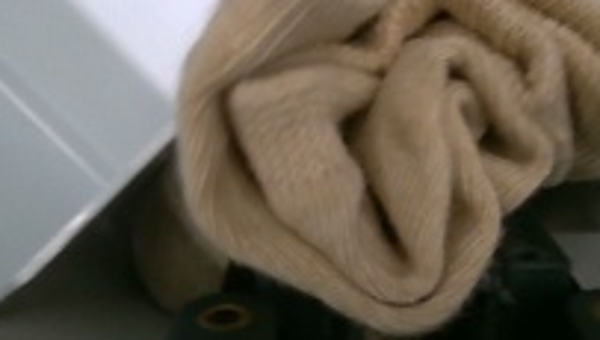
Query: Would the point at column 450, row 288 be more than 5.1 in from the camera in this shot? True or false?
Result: False
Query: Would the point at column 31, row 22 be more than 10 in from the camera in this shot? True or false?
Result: False
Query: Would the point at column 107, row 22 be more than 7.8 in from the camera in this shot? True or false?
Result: False
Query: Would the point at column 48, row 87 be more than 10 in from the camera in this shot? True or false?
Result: False
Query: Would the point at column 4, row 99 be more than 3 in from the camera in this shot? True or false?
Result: True
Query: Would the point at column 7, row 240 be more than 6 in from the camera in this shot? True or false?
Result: False
